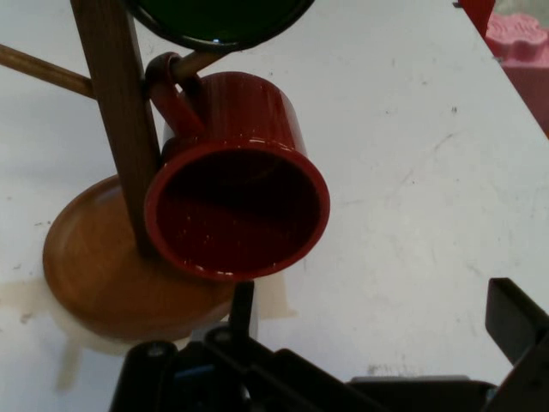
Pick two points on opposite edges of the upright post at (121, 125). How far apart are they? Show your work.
Real span ≈ 2.5 cm
Endpoints: (105, 130), (152, 118)
Span in pixels = sqrt((152 - 105)^2 + (130 - 118)^2) = 49 px
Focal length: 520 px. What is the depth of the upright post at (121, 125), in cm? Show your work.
Depth = focal length * real span / span in pixels = 520 * 2.5 / 49 = 26.5 cm
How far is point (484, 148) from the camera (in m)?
0.455
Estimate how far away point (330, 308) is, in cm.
34.2
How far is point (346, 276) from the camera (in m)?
0.360
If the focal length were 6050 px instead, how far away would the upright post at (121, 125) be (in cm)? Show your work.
Depth = focal length * real span / span in pixels = 6050 * 2.5 / 49 = 308.7 cm
